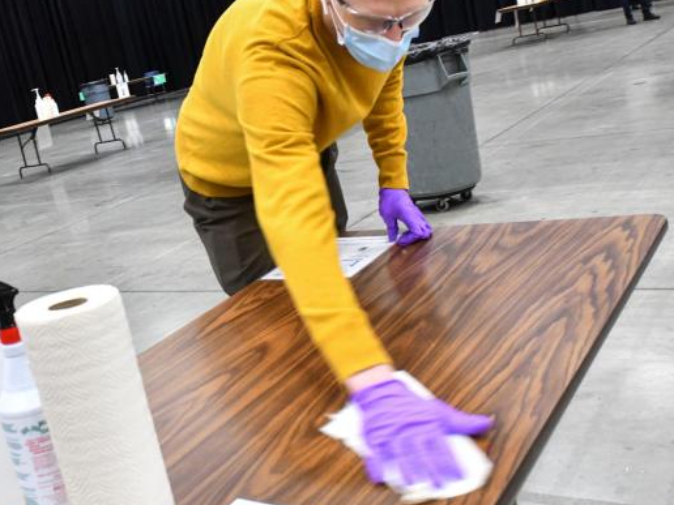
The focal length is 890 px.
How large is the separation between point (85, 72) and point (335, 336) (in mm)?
17700

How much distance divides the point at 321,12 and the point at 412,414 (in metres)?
0.73

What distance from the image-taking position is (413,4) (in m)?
1.29

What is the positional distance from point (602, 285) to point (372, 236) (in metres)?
0.65

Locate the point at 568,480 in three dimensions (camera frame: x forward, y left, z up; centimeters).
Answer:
(218, -54, -54)

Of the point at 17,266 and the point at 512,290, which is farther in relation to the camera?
the point at 17,266

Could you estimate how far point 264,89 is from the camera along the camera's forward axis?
135 cm

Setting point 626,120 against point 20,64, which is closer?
point 626,120

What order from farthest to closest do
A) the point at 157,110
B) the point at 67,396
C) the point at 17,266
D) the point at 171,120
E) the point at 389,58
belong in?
the point at 157,110 > the point at 171,120 > the point at 17,266 > the point at 389,58 > the point at 67,396

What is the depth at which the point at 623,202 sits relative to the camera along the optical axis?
436 cm

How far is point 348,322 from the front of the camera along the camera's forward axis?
3.71 ft

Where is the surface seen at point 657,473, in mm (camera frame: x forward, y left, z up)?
(2160, -738, -514)

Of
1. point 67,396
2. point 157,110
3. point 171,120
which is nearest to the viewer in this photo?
point 67,396

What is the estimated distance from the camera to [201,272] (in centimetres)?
456

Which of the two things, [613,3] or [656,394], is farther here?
[613,3]

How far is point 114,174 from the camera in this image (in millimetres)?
8657

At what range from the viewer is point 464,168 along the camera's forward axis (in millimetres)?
4710

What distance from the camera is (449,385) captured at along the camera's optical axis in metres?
1.16

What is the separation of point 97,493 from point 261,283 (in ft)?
3.03

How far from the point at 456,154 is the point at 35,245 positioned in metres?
3.04

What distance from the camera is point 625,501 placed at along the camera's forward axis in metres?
2.06

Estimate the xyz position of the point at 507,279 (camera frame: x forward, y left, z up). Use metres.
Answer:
(1.51, -0.28, -0.05)

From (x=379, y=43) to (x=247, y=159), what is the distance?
544 millimetres
